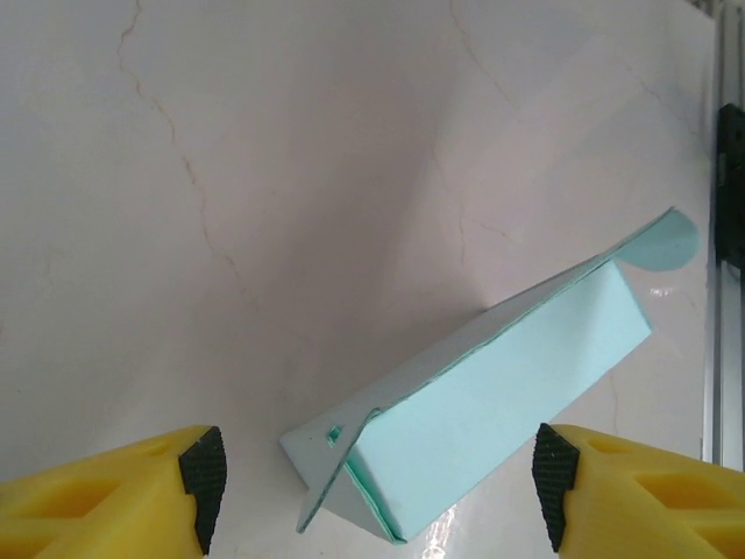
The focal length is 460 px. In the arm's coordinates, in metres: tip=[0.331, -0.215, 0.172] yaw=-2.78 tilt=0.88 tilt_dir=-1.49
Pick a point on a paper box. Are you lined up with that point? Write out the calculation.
Paper box: pixel (397, 453)
Going straight down, the gripper lands at: (283, 457)
Gap right in the image ≈ 0.023 m
Gap up in the image ≈ 0.000 m
Image right, in the arm's axes = (cos(yaw), sin(yaw)) = (cos(-2.78), sin(-2.78)) = (-0.935, -0.354)
Image up, in the arm's axes = (-sin(yaw), cos(yaw)) = (0.354, -0.935)
Move = gap right × image right + gap up × image up = 0.023 × (-0.935, -0.354) + 0.000 × (0.354, -0.935) = (-0.022, -0.008) m
New position = tip + move = (0.331, -0.215) + (-0.022, -0.008) = (0.309, -0.223) m
Length of the move = √((-0.022)² + (-0.008)²) = 0.023 m
Lined up (within 0.02 m)? 0.023 ≥ 0.02, so no
